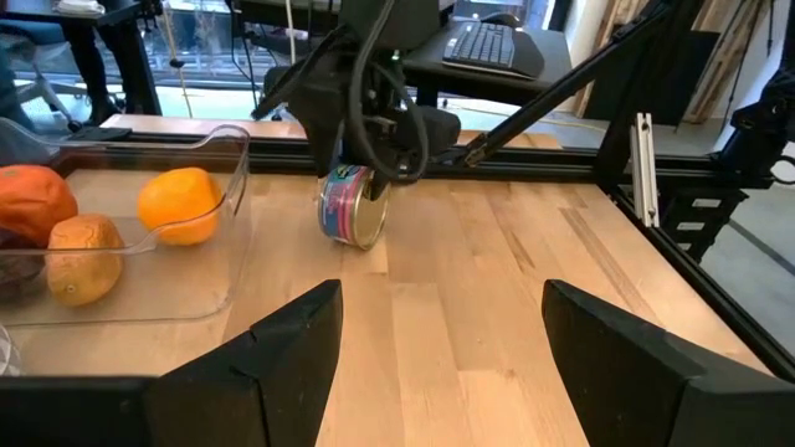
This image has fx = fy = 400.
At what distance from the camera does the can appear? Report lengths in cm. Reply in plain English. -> Roughly 37.0 cm from the viewpoint.
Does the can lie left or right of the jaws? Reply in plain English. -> The can? left.
